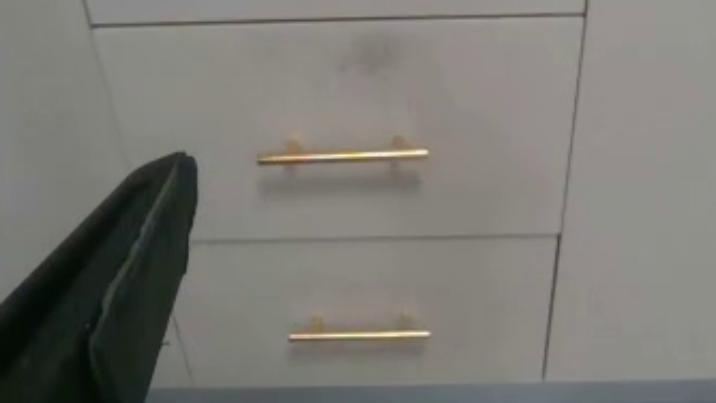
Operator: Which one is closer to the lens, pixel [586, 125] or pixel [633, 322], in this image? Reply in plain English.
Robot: pixel [586, 125]
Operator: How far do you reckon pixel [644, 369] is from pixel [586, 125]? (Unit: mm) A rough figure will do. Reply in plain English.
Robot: Close to 366 millimeters.
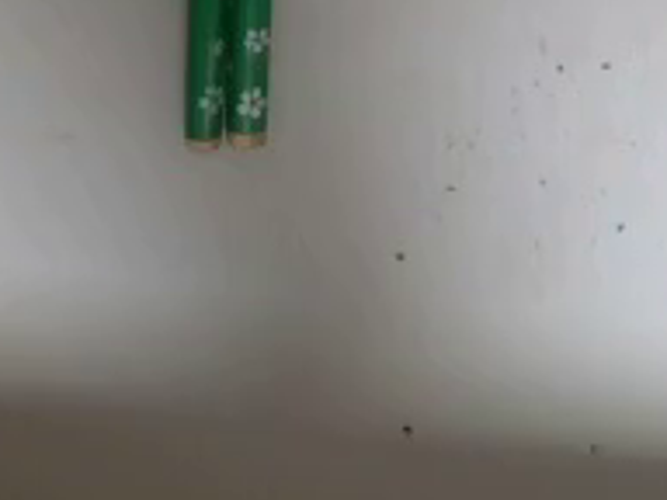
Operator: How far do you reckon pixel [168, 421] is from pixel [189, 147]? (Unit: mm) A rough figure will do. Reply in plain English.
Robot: Close to 63 millimeters.
